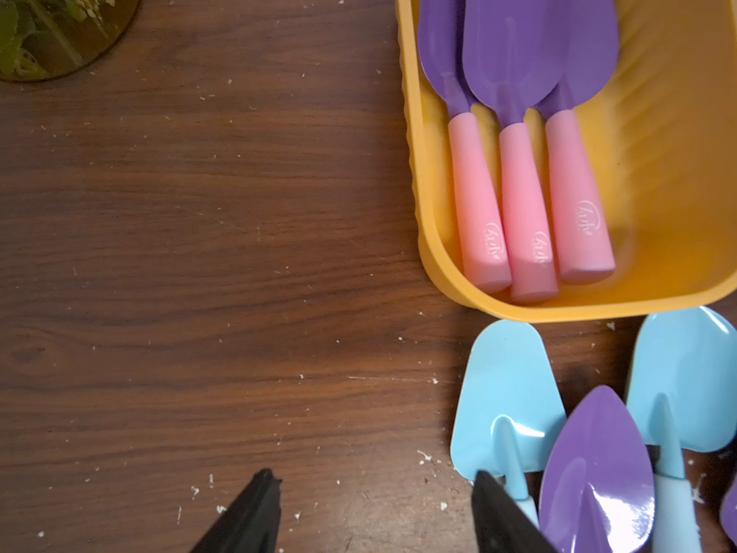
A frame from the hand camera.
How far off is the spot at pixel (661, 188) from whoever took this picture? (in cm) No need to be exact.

about 19 cm

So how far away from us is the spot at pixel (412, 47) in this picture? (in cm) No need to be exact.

about 15 cm

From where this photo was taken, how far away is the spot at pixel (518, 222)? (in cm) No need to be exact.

about 18 cm

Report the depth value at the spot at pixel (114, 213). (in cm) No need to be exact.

about 20 cm

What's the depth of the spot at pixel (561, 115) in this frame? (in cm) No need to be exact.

about 20 cm

